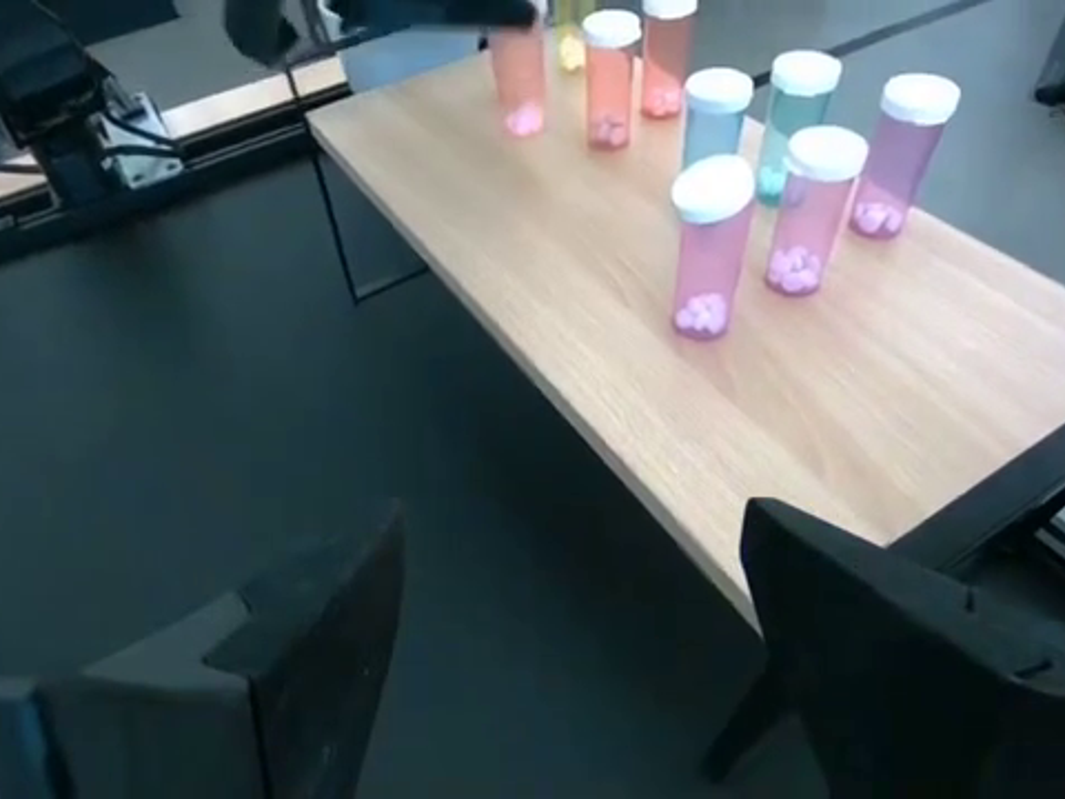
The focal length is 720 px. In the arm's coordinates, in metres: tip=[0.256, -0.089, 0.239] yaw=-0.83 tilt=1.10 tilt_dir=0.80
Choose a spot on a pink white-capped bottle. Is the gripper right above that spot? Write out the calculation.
Pink white-capped bottle: pixel (604, 74)
Where the gripper would land: below the image
Gap right in the image ≈ 0.031 m
Gap up in the image ≈ 0.294 m
Image right, in the arm's axes = (cos(yaw), sin(yaw)) = (cos(-0.83), sin(-0.83)) = (0.675, -0.738)
Image up, in the arm's axes = (-sin(yaw), cos(yaw)) = (0.738, 0.675)
Move = gap right × image right + gap up × image up = 0.031 × (0.675, -0.738) + 0.294 × (0.738, 0.675) = (0.238, 0.176) m
New position = tip + move = (0.256, -0.089) + (0.238, 0.176) = (0.494, 0.087) m
Distance to move = √(0.238² + 0.176²) = 0.296 m
Lined up (within 0.02 m)? 0.296 ≥ 0.02, so no
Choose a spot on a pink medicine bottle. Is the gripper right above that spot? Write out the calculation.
Pink medicine bottle: pixel (668, 78)
Where the gripper would land: below the image
Gap right in the image ≈ 0.068 m
Gap up in the image ≈ 0.324 m
Image right, in the arm's axes = (cos(yaw), sin(yaw)) = (cos(-0.83), sin(-0.83)) = (0.675, -0.738)
Image up, in the arm's axes = (-sin(yaw), cos(yaw)) = (0.738, 0.675)
Move = gap right × image right + gap up × image up = 0.068 × (0.675, -0.738) + 0.324 × (0.738, 0.675) = (0.285, 0.169) m
New position = tip + move = (0.256, -0.089) + (0.285, 0.169) = (0.541, 0.080) m
Distance to move = √(0.285² + 0.169²) = 0.331 m
Lined up (within 0.02 m)? 0.331 ≥ 0.02, so no
